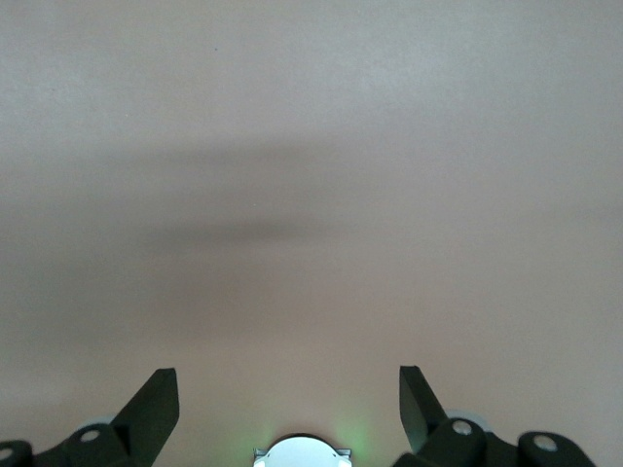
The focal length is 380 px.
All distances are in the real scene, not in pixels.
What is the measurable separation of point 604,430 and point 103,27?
1056mm

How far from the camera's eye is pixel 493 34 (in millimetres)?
485

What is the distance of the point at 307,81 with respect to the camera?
20.19 inches

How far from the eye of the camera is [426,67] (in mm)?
502

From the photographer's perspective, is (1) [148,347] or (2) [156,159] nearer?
(2) [156,159]

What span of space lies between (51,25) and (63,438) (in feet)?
2.400

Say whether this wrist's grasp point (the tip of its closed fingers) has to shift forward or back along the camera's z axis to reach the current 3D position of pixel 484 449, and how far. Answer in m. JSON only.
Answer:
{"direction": "back", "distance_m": 0.066}

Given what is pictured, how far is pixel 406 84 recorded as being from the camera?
50.9 centimetres

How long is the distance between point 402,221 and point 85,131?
0.487 metres

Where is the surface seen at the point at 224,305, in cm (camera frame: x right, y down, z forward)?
(-15.0, 11.9, 63.2)

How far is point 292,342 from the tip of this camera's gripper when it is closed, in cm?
50.4

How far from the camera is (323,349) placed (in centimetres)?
65.4

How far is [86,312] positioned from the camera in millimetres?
641

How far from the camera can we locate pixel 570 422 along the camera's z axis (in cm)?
68.9

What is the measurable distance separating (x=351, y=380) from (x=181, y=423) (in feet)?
1.116

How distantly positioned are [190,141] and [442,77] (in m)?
0.363

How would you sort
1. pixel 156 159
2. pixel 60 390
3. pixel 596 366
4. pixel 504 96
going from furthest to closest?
pixel 60 390 > pixel 596 366 > pixel 156 159 > pixel 504 96

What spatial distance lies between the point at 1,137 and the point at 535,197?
795 millimetres

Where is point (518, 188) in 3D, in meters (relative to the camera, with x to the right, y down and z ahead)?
(0.301, -0.069, 0.551)

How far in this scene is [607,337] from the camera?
2.054 feet

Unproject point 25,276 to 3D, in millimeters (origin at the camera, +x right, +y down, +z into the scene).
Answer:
(-482, 70, 624)

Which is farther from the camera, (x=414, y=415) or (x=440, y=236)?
(x=440, y=236)

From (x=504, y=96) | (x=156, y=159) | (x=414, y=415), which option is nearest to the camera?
(x=414, y=415)

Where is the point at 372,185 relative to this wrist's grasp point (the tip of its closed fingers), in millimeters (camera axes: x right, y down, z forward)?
(97, -133, 394)

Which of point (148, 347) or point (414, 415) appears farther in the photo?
point (148, 347)

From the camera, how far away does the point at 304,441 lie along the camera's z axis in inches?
27.53

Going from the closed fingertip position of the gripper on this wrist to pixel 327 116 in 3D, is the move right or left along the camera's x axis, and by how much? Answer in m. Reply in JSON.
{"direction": "right", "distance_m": 0.030}
